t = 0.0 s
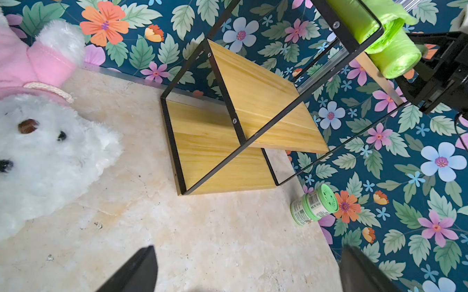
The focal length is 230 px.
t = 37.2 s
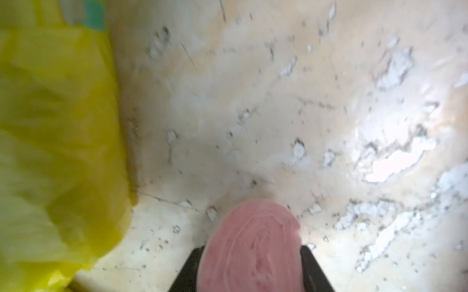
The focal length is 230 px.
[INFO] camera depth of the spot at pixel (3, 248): 0.103m
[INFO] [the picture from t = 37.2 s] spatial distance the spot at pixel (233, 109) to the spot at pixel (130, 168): 0.067m
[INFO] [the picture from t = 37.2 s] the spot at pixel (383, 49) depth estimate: 0.082m
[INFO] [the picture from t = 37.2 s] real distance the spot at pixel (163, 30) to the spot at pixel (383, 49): 0.091m
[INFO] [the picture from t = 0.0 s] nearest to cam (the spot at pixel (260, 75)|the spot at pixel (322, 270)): the spot at pixel (260, 75)
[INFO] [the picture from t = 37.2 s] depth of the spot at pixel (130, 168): 0.132m
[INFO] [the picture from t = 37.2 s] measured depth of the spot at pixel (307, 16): 0.085m
